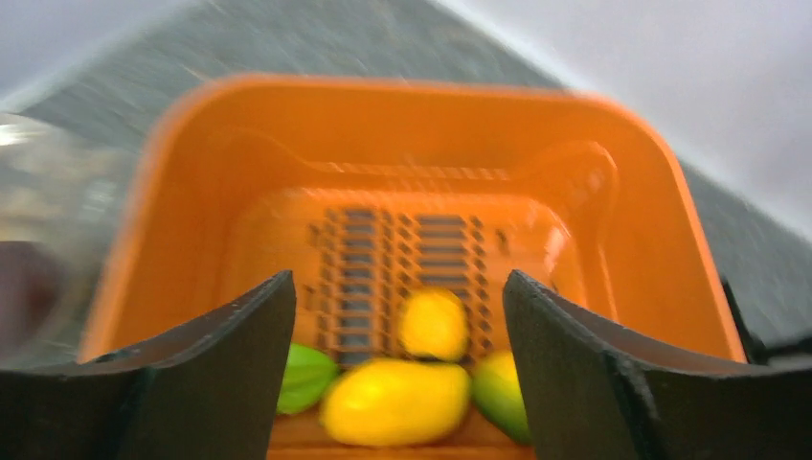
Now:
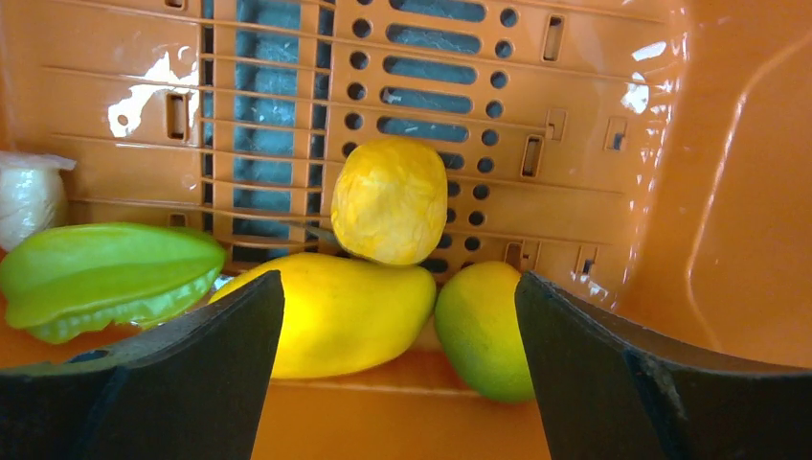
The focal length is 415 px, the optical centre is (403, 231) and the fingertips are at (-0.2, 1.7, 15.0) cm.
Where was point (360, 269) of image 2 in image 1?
[419, 363]
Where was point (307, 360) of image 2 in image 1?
[388, 428]
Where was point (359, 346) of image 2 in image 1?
[424, 416]
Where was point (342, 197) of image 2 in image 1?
[402, 323]
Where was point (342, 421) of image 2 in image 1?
out of view
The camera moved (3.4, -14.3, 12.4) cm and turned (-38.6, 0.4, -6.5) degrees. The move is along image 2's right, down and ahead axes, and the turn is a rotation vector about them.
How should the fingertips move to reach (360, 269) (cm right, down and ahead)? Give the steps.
Same point in image 1: (419, 363)
Lens distortion: small
Corrected for the turn = (419, 363) rotated by (38.6, -0.4, 6.5) degrees = (418, 74)
Disparity in y = 74 - 269 = -195 px
Pixels from centre = 74 - 231 = -157 px
Depth = (focal length * move down - pixels from centre * move ahead) / disparity = (415 * (-14.3) - (-157) * 12.4) / (-195) = (-5934.5 - (-1946.8)) / (-195) = -3987.7 / (-195) = 20.4 cm
Right of the camera = (x - centre x) * depth / focal length = (360 - 403) * 20.4 / 415 = -2.1 cm
Down from the camera = (y - centre y) * depth / focal length = (269 - 231) * 20.4 / 415 = 1.9 cm
Offset = (right, down, depth) - fingertips = (-2.1, 1.9, 20.4) - (-0.2, 1.7, 15.0) = (-1.9, 0.2, 5.4) cm
Between the fingers? no
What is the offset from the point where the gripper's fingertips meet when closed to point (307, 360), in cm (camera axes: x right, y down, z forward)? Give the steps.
Same point in image 1: (388, 428)
Lens distortion: small
Corrected for the turn = (388, 428) rotated by (38.6, -0.4, 6.5) degrees = (381, 131)
Disparity in y = 131 - 360 = -229 px
Pixels from centre = 131 - 231 = -100 px
Depth = (focal length * move down - pixels from centre * move ahead) / disparity = (415 * (-14.3) - (-100) * 12.4) / (-229) = (-5934.5 - (-1240)) / (-229) = -4694.5 / (-229) = 20.5 cm
Right of the camera = (x - centre x) * depth / focal length = (307 - 403) * 20.5 / 415 = -4.7 cm
Down from the camera = (y - centre y) * depth / focal length = (360 - 231) * 20.5 / 415 = 6.4 cm
Offset = (right, down, depth) - fingertips = (-4.7, 6.4, 20.5) - (-0.2, 1.7, 15.0) = (-4.5, 4.7, 5.5) cm
Between the fingers? no
